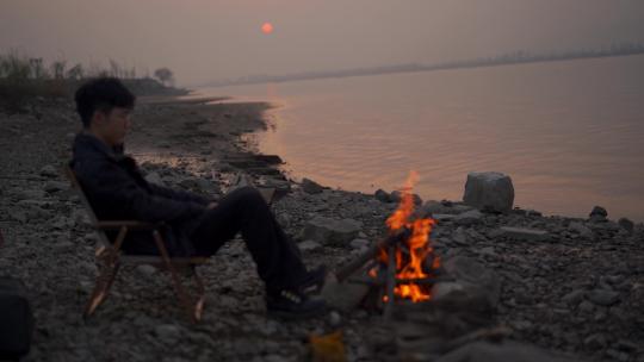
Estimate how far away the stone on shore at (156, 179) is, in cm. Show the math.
Opposite edges: (145, 177), (165, 183)
Physical span ≈ 36.0 cm
Span in the image = √((165 - 145)² + (183 - 177)²) = 21 px
Focal length ≈ 560 px
Depth = focal length × physical span / span in the image = 560 × 36.0 / 21 = 960.0 cm
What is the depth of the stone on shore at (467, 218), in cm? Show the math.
Opposite edges: (453, 221), (482, 215)
Physical span ≈ 42.4 cm
Span in the image = √((482 - 453)² + (221 - 215)²) = 30 px
Depth = focal length × physical span / span in the image = 560 × 42.4 / 30 = 791.5 cm
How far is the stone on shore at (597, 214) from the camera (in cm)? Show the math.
Opposite edges: (588, 214), (607, 214)
Physical span ≈ 32.1 cm
Span in the image = 607 - 588 = 19 px
Depth = focal length × physical span / span in the image = 560 × 32.1 / 19 = 946.1 cm
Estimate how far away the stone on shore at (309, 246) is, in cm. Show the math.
Opposite edges: (297, 246), (322, 246)
Physical span ≈ 28.2 cm
Span in the image = 322 - 297 = 25 px
Depth = focal length × physical span / span in the image = 560 × 28.2 / 25 = 631.7 cm
